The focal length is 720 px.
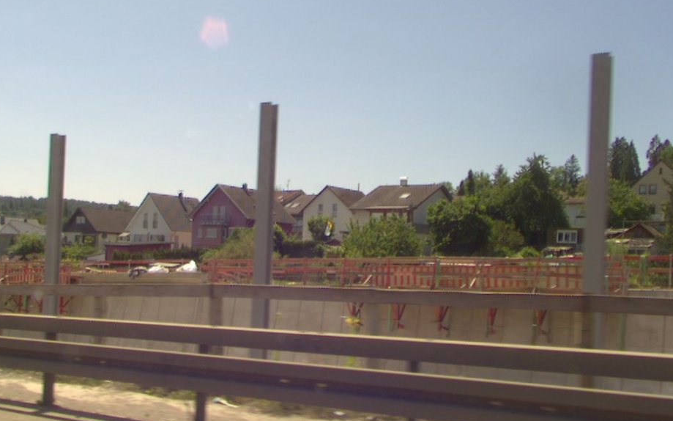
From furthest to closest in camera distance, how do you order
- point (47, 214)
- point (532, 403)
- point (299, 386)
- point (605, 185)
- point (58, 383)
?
1. point (299, 386)
2. point (532, 403)
3. point (47, 214)
4. point (605, 185)
5. point (58, 383)

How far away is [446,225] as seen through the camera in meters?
79.1

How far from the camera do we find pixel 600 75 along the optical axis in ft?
31.3

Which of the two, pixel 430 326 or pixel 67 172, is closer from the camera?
pixel 67 172

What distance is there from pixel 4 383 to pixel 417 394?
24665 mm

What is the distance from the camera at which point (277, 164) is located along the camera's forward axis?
11.8 metres

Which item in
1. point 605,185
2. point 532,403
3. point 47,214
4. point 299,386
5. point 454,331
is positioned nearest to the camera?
point 605,185

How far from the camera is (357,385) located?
3243 centimetres

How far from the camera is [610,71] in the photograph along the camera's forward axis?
9.49m

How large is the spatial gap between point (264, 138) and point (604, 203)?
17.0 feet

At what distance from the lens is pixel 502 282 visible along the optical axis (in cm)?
3041

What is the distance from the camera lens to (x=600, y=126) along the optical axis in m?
9.49

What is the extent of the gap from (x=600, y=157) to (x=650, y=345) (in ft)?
68.8

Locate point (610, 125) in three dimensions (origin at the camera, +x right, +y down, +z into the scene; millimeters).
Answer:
(3399, -1002, 9507)

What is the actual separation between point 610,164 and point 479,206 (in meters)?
71.9

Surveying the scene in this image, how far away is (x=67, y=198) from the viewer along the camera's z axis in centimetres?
1410

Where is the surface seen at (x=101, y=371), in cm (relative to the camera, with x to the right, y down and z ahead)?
(-218, 144, 643)

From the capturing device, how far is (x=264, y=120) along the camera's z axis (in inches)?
463

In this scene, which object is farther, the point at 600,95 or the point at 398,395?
the point at 398,395

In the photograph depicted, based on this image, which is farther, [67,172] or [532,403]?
[532,403]

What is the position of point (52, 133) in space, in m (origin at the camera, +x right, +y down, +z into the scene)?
(-5.65, -1.47, 13.87)

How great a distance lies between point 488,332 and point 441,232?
4873cm

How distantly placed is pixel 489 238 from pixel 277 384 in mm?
50463
